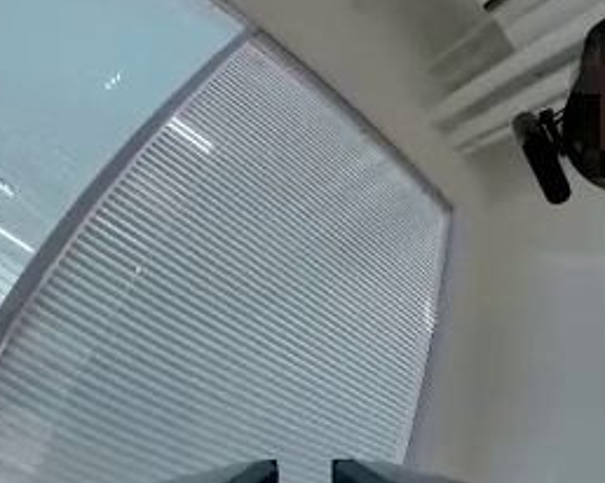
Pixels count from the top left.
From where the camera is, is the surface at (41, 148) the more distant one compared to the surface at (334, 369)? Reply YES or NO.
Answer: NO
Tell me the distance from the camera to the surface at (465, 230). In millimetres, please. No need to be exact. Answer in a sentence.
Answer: I'd say 1385 millimeters.
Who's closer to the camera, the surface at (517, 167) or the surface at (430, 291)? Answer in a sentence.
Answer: It looks like the surface at (430, 291) is nearer.
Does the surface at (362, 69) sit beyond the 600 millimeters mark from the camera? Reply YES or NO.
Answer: YES
